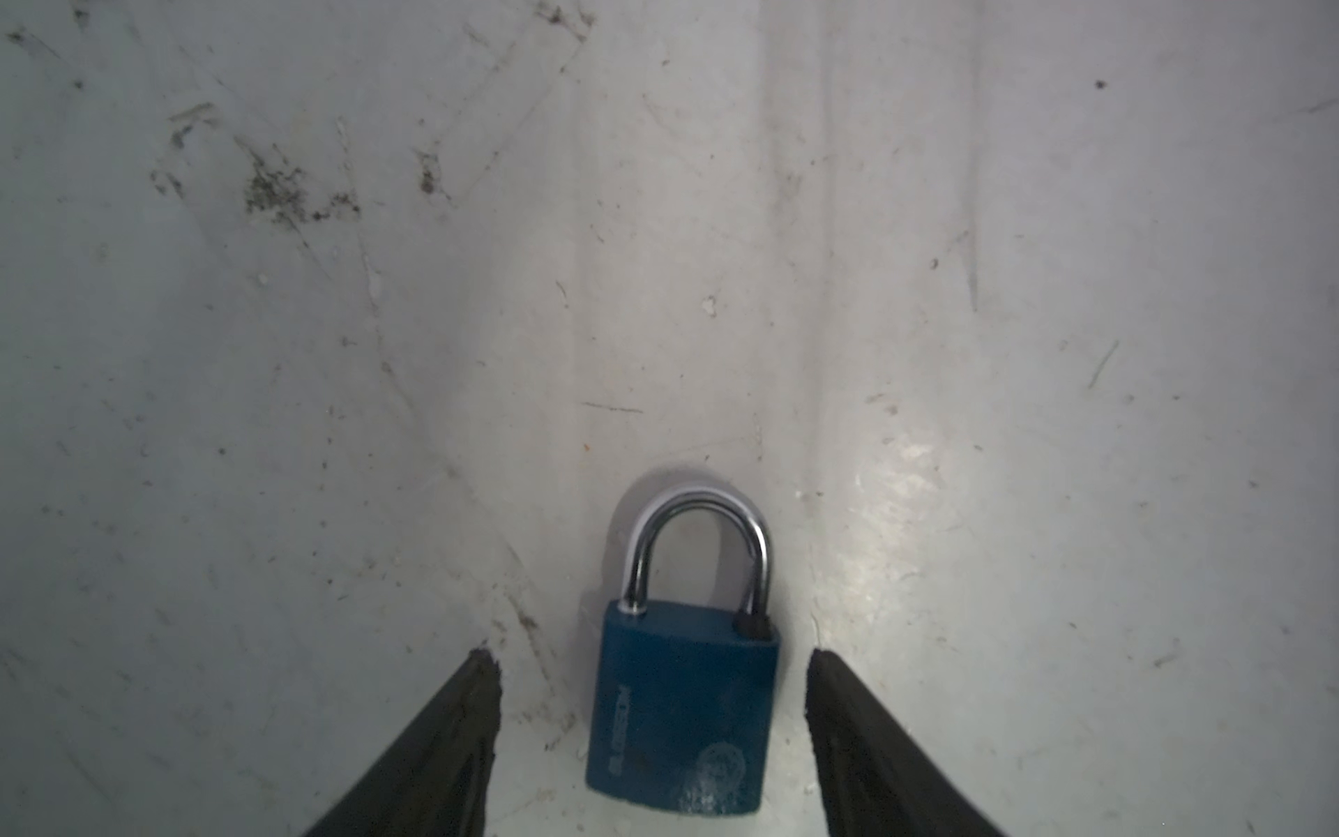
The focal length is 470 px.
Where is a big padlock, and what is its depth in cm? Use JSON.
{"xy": [685, 684], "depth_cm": 9.5}
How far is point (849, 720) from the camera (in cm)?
7.7
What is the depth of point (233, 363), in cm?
11.0
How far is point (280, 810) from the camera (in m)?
0.115
